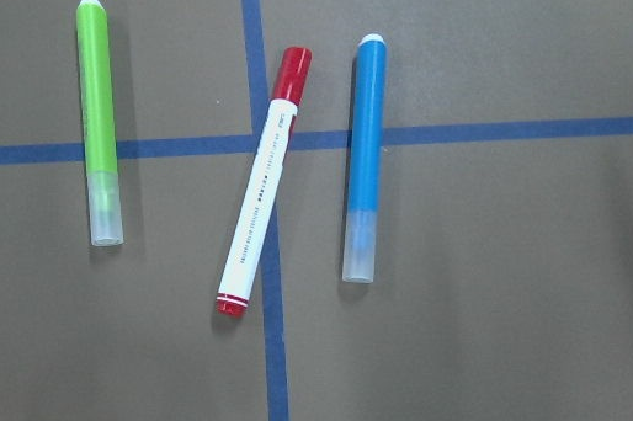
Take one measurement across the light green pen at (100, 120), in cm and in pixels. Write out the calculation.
Real span ≈ 1.5 cm
Endpoints: (83, 122), (112, 120)
Apparent span = √((112 − 83)² + (122 − 120)²) = 29 px
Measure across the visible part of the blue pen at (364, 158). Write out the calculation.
Real span ≈ 13.2 cm
Endpoints: (357, 282), (372, 35)
Apparent span = √((372 − 357)² + (282 − 35)²) = 247 px
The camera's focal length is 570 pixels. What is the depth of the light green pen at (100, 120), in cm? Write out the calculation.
Distance from the camera = focal length × real span ÷ apparent span = 570 × 1.5 ÷ 29 = 29.5 cm
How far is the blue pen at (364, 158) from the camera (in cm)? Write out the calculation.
Distance from the camera = focal length × real span ÷ apparent span = 570 × 13.2 ÷ 247 = 30.5 cm
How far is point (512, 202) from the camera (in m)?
0.299
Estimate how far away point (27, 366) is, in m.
0.277
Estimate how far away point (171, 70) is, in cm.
30.8
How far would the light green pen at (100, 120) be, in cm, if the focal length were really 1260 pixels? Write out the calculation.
Distance from the camera = focal length × real span ÷ apparent span = 1260 × 1.5 ÷ 29 = 65.2 cm
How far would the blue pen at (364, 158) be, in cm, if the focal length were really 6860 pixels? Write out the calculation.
Distance from the camera = focal length × real span ÷ apparent span = 6860 × 13.2 ÷ 247 = 366.6 cm
